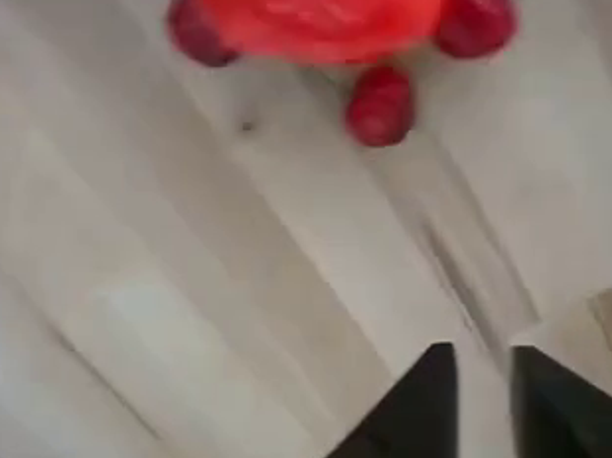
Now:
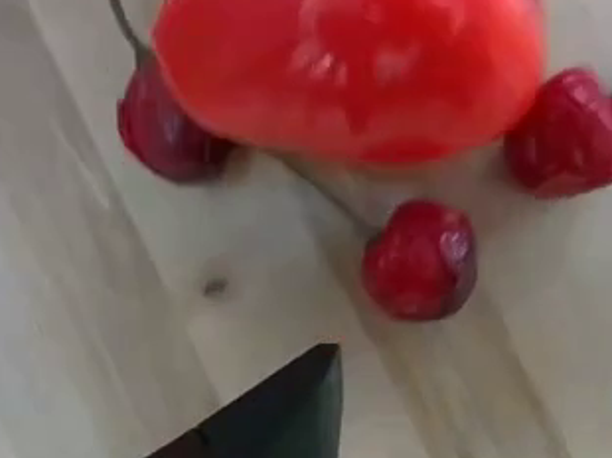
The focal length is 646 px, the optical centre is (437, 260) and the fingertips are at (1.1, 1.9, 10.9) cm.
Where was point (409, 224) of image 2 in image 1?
[372, 91]
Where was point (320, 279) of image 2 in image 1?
[318, 122]
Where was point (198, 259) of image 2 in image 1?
[233, 111]
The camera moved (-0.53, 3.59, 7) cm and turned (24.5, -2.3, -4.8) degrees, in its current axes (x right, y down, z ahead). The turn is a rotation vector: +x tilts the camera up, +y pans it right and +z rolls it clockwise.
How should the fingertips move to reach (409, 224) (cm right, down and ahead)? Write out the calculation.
In image 1: (372, 91)
Lens distortion: small
Corrected for the turn = (372, 91) rotated by (-24.5, 2.3, 4.8) degrees = (402, 368)
Disparity in y = 368 - 224 = 144 px
Pixels from centre = 368 - 260 = 108 px
Depth = (focal length × move down - pixels from centre × move ahead) / disparity = (646 × 3.59 - 108 × 7) / 144 = (2319.14 - 756) / 144 = 1563.14 / 144 = 10.9 cm
Right of the camera = (x - centre x) × depth / focal length = (409 - 437) × 10.9 / 646 = -0.5 cm
Down from the camera = (y - centre y) × depth / focal length = (224 - 260) × 10.9 / 646 = -0.6 cm
Offset = (right, down, depth) - fingertips = (-0.5, -0.6, 10.9) - (1.1, 1.9, 10.9) = (-1.6, -2.5, 0.0) cm
Between the fingers? no
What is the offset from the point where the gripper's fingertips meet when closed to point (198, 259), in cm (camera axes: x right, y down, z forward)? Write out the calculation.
In image 1: (233, 111)
Lens distortion: small
Corrected for the turn = (233, 111) rotated by (-24.5, 2.3, 4.8) degrees = (265, 376)
Disparity in y = 376 - 259 = 117 px
Pixels from centre = 376 - 260 = 116 px
Depth = (focal length × move down - pixels from centre × move ahead) / disparity = (646 × 3.59 - 116 × 7) / 117 = (2319.14 - 812) / 117 = 1507.14 / 117 = 12.9 cm
Right of the camera = (x - centre x) × depth / focal length = (198 - 437) × 12.9 / 646 = -4.8 cm
Down from the camera = (y - centre y) × depth / focal length = (259 - 260) × 12.9 / 646 = 0.0 cm
Offset = (right, down, depth) - fingertips = (-4.8, 0.0, 12.9) - (1.1, 1.9, 10.9) = (-5.9, -1.9, 2.0) cm
Between the fingers? no
